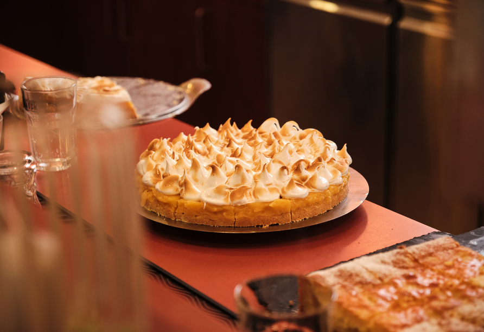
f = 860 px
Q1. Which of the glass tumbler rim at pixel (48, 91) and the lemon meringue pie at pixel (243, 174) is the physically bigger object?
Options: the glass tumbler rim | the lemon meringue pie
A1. the lemon meringue pie

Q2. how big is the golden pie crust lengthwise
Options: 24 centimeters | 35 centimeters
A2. 24 centimeters

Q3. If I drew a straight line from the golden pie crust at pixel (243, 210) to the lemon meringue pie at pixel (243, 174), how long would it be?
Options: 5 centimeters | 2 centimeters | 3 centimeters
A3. 5 centimeters

